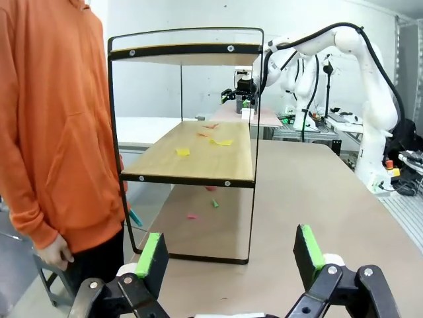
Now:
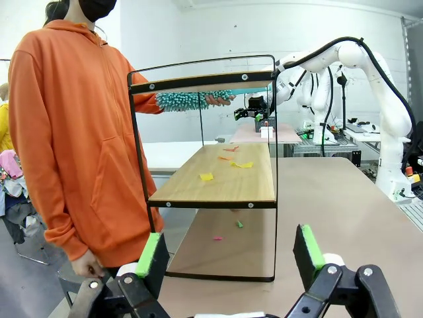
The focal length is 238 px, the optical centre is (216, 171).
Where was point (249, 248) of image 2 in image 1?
[224, 228]
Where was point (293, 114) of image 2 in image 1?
[276, 98]
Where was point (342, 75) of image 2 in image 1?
[328, 64]
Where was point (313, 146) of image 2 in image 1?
[293, 132]
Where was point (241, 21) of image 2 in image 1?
[231, 2]
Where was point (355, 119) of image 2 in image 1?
[338, 109]
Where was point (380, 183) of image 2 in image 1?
[359, 174]
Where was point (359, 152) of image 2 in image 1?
[340, 141]
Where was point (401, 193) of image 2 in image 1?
[380, 186]
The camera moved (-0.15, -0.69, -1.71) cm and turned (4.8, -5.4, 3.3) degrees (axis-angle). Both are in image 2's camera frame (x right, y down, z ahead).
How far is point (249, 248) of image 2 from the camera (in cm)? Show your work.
In image 1: (224, 228)
Lens distortion: small
With the camera's turn undone = (224, 228) rotated by (-4.8, 5.4, -3.3) degrees = (251, 249)
Parallax in x = 251 - 249 = 2 px, too small to triangulate
Depth ≈ 48.6 cm
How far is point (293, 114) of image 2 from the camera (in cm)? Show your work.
In image 1: (276, 98)
Lens distortion: too large to triangulate
Depth ≈ 331.9 cm
